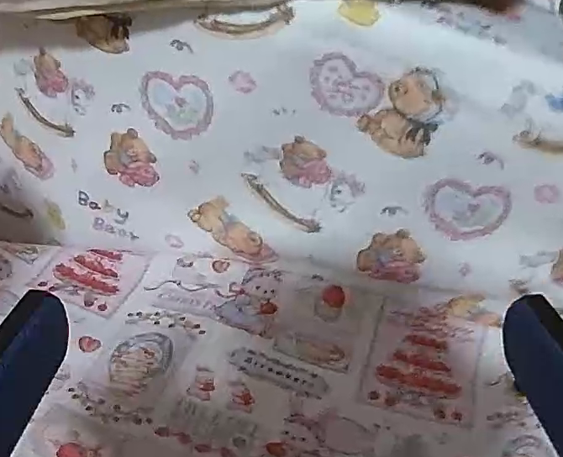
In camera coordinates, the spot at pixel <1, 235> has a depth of 32.3 cm.
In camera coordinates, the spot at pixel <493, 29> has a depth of 18.1 cm.
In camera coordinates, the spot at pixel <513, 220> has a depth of 20.5 cm.
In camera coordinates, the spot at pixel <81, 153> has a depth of 25.4 cm.
